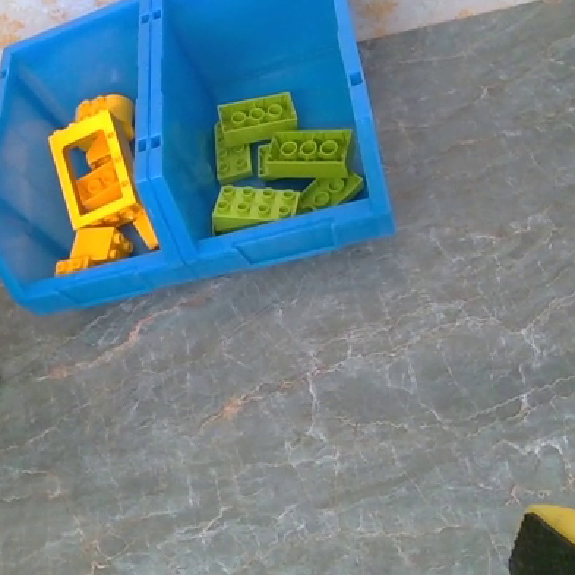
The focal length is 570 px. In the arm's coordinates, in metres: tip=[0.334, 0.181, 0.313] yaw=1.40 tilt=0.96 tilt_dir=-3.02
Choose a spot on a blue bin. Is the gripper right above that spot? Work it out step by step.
Blue bin: at (236, 249)
Spot straight below the gripper: (411, 574)
Offset right in the image ≈ -0.089 m
Offset up in the image ≈ 0.215 m
Image right, in the arm's axes = (cos(yaw), sin(yaw)) = (cos(1.40), sin(1.40)) = (0.170, 0.985)
Image up, in the arm's axes = (-sin(yaw), cos(yaw)) = (-0.985, 0.170)
Move = offset right × image right + offset up × image up = -0.089 × (0.170, 0.985) + 0.215 × (-0.985, 0.170) = (-0.227, -0.051) m
Goal = tip + move = (0.334, 0.181) + (-0.227, -0.051) = (0.107, 0.130) m
Distance to move = √((-0.227)² + (-0.051)²) = 0.233 m
Lined up (within 0.02 m)? 0.233 ≥ 0.02, so no
